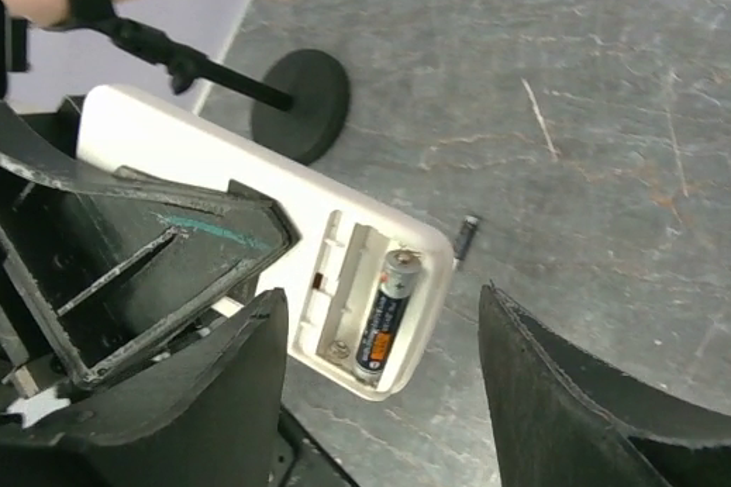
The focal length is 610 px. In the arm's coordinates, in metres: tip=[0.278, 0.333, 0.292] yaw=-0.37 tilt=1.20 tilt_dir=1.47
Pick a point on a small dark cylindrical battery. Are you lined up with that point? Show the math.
Small dark cylindrical battery: pixel (400, 265)
Spot straight below the gripper: (417, 307)
Offset right in the picture ~ -0.001 m
Offset up in the picture ~ 0.010 m
Picture right, in the arm's axes = (cos(yaw), sin(yaw)) = (cos(-0.37), sin(-0.37)) = (0.932, -0.362)
Picture up, in the arm's axes = (-sin(yaw), cos(yaw)) = (0.362, 0.932)
Move = offset right * picture right + offset up * picture up = -0.001 * (0.932, -0.362) + 0.010 * (0.362, 0.932) = (0.003, 0.010) m
Goal = tip + move = (0.278, 0.333) + (0.003, 0.010) = (0.281, 0.343) m
Length of the move = sqrt(0.003**2 + 0.010**2) = 0.010 m
Lined up (within 0.02 m)? 0.010 < 0.02, so yes
